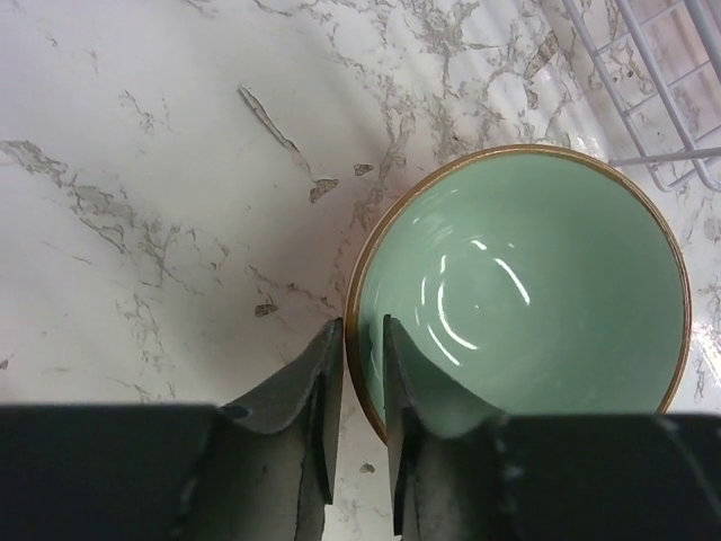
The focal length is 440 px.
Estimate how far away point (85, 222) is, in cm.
19.0
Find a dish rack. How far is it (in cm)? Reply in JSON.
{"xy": [696, 157], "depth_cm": 17.1}
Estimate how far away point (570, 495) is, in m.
0.03
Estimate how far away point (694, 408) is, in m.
0.25
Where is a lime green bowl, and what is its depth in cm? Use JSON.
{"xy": [530, 269], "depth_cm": 17.9}
